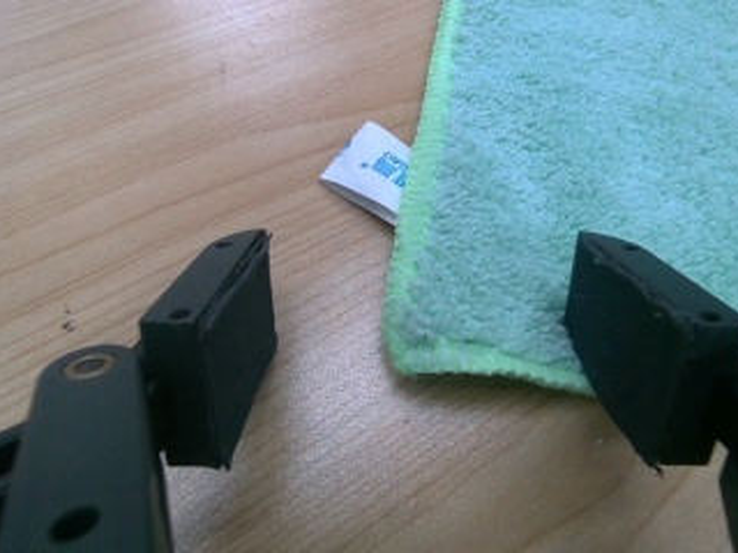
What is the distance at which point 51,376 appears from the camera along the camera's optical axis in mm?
66

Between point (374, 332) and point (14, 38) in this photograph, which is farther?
point (14, 38)

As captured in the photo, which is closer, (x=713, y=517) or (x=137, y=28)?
(x=713, y=517)

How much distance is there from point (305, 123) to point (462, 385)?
0.08 m

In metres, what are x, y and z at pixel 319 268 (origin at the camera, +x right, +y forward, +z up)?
(-0.011, 0.113, 0.002)

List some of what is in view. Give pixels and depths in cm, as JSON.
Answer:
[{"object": "cloth", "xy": [443, 335], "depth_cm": 9.5}, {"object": "white label", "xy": [367, 171], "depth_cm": 12.1}]

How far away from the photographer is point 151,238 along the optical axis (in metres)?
0.12

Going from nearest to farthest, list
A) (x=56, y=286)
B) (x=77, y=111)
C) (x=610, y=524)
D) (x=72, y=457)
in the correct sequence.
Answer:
(x=72, y=457) < (x=610, y=524) < (x=56, y=286) < (x=77, y=111)

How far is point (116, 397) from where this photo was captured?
2.44 inches

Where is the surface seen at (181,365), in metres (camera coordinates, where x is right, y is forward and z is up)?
(-0.025, 0.068, -0.012)

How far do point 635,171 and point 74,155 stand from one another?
0.447 ft

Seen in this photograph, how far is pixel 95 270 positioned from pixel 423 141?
3.10 inches

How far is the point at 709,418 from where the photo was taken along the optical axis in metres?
0.07

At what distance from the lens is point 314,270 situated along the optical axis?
11.3 cm

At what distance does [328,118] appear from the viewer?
133 mm

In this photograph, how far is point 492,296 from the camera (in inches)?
3.78

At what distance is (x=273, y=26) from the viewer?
0.492ft
